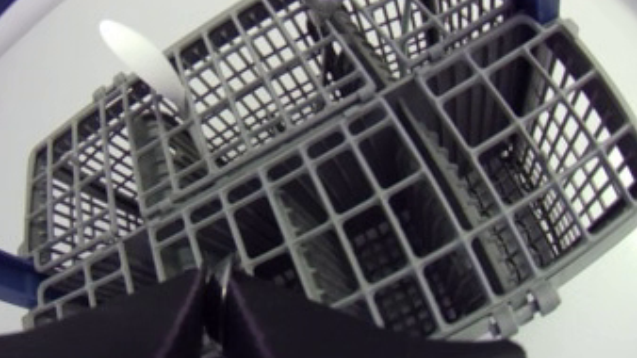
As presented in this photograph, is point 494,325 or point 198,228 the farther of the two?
point 198,228

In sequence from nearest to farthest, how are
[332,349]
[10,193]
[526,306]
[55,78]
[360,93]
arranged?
[332,349] < [526,306] < [360,93] < [10,193] < [55,78]

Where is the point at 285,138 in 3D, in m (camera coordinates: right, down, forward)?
(-0.010, -0.012, 0.129)

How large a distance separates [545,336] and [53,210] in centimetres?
24.1

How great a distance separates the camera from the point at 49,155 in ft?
0.528

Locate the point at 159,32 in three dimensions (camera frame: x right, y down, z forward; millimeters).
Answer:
(-143, -137, 359)

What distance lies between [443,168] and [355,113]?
1.20 inches

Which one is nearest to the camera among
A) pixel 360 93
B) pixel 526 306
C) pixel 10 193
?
pixel 526 306

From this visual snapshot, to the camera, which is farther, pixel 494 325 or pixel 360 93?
pixel 360 93

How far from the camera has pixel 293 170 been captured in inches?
5.17

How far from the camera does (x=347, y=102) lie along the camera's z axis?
0.128 m

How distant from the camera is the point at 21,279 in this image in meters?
0.132

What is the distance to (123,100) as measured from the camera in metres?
0.159

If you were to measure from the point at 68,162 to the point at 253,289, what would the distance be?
0.402 ft

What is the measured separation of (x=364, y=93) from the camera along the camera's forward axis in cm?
12.6

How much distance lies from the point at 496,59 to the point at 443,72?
1.9 centimetres

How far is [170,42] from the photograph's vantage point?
34.8cm

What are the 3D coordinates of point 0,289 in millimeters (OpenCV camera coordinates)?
(-113, 43, 121)

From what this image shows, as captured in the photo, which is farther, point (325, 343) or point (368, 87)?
point (368, 87)

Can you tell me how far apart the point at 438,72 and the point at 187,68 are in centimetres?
9.3

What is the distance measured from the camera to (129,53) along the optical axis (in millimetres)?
122

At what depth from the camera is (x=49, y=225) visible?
14.6cm

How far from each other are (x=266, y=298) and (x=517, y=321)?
0.063 m
